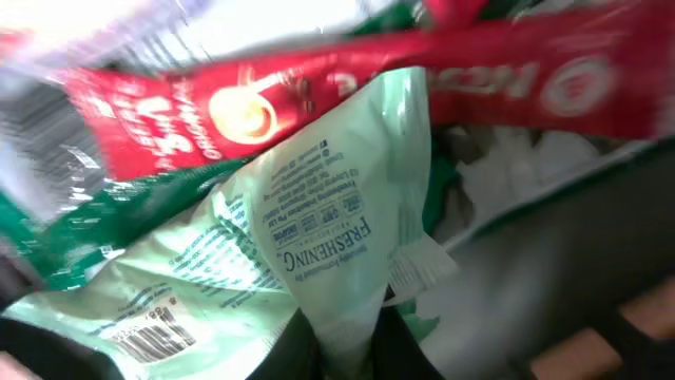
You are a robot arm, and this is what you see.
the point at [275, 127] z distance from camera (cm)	9.6
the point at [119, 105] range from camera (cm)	9.4
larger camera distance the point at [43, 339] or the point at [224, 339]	point at [43, 339]
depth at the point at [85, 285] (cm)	12.1
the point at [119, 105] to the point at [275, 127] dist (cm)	4.4
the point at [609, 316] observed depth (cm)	12.1
